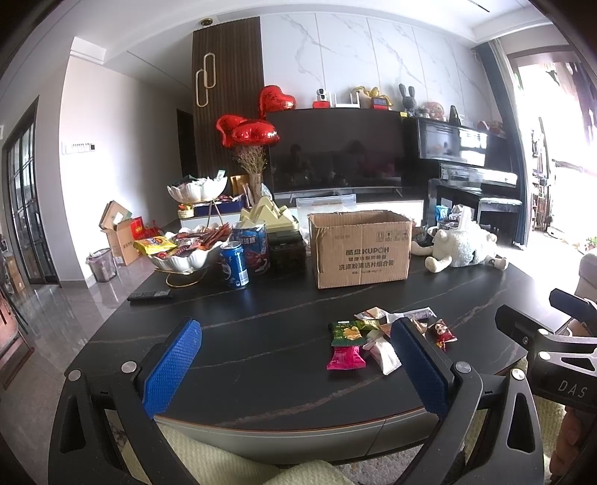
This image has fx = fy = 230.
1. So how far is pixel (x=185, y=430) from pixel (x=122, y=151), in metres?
Estimated: 2.955 m.
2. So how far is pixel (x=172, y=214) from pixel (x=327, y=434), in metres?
Estimated: 3.690 m.
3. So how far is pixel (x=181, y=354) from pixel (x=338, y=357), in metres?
Estimated: 0.276 m.
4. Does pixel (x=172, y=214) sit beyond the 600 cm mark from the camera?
no
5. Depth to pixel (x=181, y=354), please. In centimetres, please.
8.8 cm or so.
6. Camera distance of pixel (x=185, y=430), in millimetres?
The depth is 227 mm.
